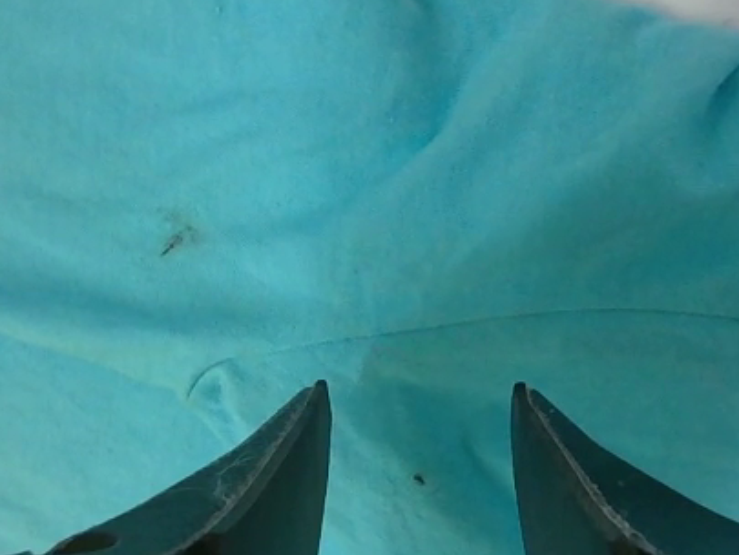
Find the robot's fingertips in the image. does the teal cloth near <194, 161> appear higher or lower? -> higher
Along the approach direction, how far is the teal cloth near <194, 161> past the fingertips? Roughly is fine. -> 2 inches
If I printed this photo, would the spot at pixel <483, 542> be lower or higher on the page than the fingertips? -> lower
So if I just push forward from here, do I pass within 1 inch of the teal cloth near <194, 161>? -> nope
